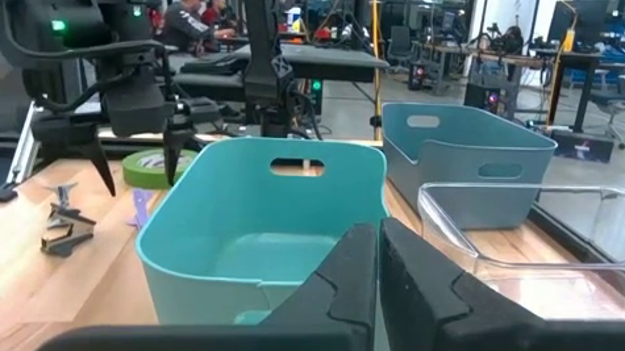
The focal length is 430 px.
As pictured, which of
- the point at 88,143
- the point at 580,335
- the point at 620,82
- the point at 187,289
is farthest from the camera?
the point at 620,82

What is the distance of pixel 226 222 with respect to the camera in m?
0.462

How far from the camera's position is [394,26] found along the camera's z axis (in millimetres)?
5090

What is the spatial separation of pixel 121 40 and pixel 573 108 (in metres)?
4.932

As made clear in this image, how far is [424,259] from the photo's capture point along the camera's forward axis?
7.9 cm

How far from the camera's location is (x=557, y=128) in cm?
392.5

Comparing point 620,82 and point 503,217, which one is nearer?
point 503,217

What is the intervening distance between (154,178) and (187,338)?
63.9cm

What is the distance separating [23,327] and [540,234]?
0.569 meters

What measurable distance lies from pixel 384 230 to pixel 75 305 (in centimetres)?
38.2

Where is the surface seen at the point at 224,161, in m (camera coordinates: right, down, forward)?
(-0.089, -0.015, 0.443)

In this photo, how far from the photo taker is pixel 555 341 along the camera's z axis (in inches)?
1.40

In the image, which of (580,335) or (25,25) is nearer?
(580,335)

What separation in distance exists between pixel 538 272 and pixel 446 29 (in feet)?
17.508

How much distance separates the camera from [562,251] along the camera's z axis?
50.9 cm

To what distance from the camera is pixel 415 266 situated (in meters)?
0.077

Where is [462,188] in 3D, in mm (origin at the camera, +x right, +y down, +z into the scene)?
(178, 16, 496)

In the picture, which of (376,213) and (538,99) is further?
(538,99)

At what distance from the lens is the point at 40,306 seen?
384 mm

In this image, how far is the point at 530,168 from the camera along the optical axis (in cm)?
52.3

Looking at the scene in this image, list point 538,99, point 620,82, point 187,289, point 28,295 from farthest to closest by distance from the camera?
point 538,99 > point 620,82 > point 28,295 > point 187,289

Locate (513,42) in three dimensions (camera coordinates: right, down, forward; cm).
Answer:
(215.1, -141.9, 436.8)

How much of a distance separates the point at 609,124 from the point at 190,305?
5.004m
